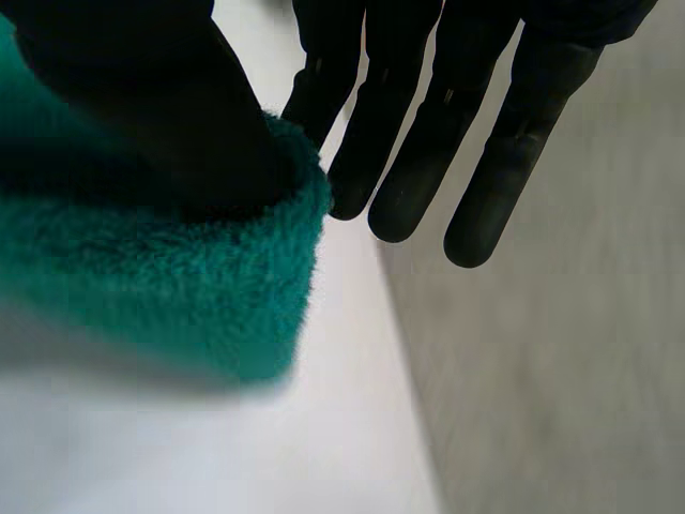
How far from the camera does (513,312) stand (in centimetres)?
57.2

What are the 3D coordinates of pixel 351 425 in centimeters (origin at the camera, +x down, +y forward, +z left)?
(16.5, 40.4, -1.2)

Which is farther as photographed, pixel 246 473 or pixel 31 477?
pixel 246 473

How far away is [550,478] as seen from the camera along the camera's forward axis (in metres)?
0.535

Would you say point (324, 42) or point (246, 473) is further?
point (246, 473)

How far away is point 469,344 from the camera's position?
59.2 cm

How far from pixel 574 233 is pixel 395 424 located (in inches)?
13.25

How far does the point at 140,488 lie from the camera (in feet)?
0.643

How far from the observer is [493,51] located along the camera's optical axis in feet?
0.385

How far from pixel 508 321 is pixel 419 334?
127 mm

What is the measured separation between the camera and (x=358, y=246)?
0.570 metres

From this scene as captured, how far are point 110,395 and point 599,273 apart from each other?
0.555 m

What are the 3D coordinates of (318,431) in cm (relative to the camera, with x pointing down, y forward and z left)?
(14.6, 34.7, 1.7)

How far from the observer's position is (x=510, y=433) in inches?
22.04

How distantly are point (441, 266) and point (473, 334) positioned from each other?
10.6 centimetres

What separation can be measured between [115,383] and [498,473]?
1.762 ft

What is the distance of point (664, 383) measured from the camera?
49.5cm

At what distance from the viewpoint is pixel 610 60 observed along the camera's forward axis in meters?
0.548

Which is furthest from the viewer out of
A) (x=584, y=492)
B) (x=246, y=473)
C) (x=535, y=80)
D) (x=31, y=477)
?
(x=584, y=492)

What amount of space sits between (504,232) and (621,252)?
141 millimetres

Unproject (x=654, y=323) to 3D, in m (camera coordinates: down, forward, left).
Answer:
(0.085, 0.504, -0.381)

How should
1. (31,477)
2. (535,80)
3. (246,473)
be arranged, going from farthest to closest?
(246,473)
(31,477)
(535,80)
